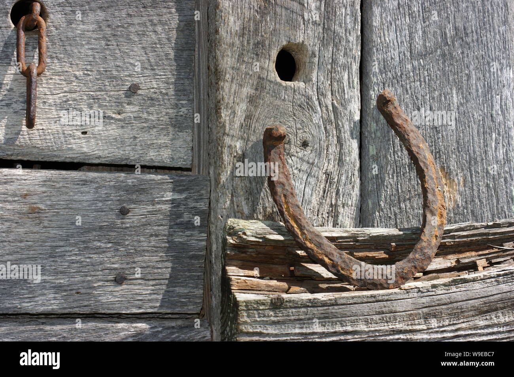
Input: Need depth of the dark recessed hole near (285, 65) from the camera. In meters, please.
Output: About 0.497 m from the camera.
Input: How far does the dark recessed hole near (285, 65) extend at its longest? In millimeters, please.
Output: 23 mm, roughly.
